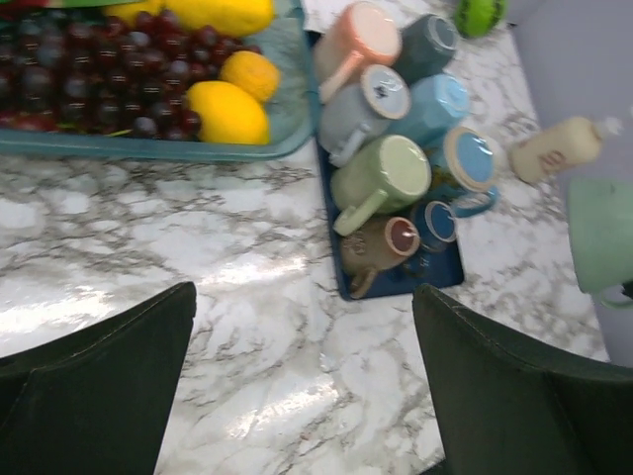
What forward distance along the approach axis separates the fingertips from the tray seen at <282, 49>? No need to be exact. 43 cm.
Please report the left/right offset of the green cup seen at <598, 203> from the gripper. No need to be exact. Right 21 cm.
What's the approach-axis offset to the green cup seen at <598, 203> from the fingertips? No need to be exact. 12 cm.
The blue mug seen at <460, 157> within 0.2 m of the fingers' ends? No.
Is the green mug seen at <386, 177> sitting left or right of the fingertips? Right.
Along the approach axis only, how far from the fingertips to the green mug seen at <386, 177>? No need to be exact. 24 cm.
